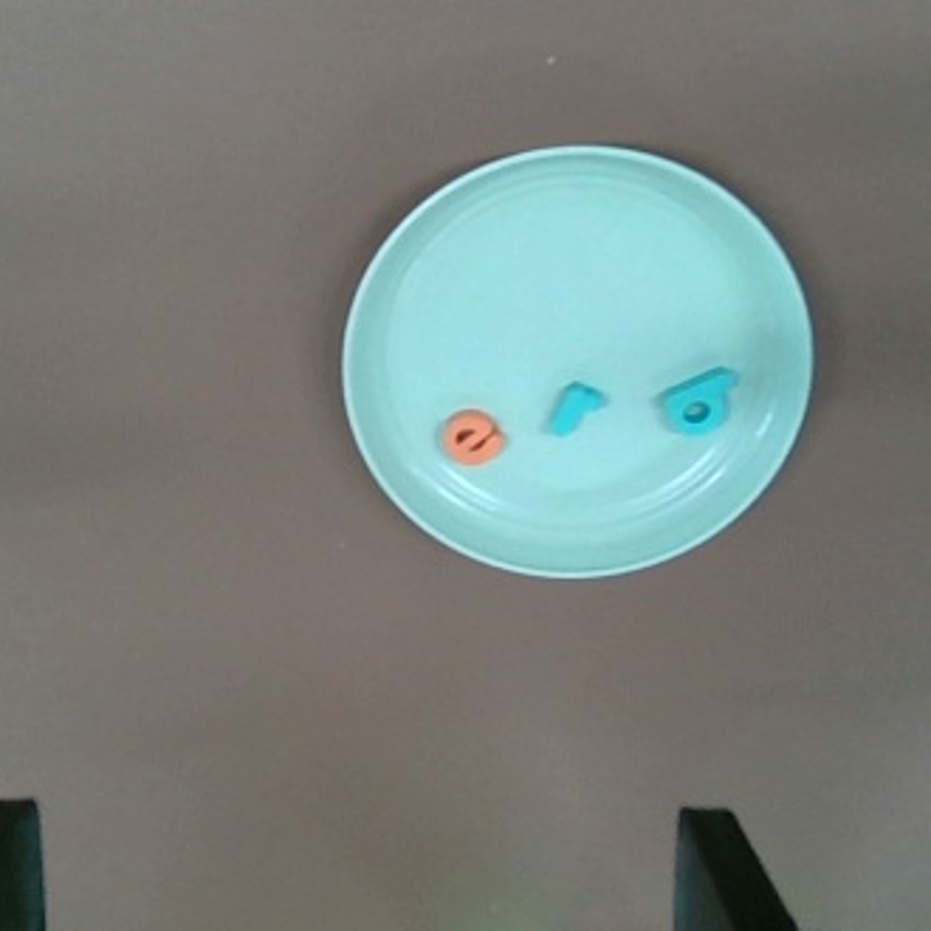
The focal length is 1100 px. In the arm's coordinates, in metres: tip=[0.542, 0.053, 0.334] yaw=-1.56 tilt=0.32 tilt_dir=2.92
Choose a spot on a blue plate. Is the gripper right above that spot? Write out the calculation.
Blue plate: pixel (582, 263)
Spot straight below the gripper: (464, 256)
Gap right in the picture ~ 0.050 m
Gap up in the picture ~ -0.004 m
Picture right, in the arm's axes = (cos(yaw), sin(yaw)) = (cos(-1.56), sin(-1.56)) = (0.011, -1.000)
Picture up, in the arm's axes = (-sin(yaw), cos(yaw)) = (1.000, 0.011)
Move = gap right * picture right + gap up * picture up = 0.050 * (0.011, -1.000) + (-0.004) * (1.000, 0.011) = (-0.003, -0.050) m
Goal = tip + move = (0.542, 0.053) + (-0.003, -0.050) = (0.539, 0.003) m
Distance to move = sqrt((-0.003)**2 + (-0.050)**2) = 0.050 m
Lined up (within 0.02 m)? 0.050 >= 0.02, so no
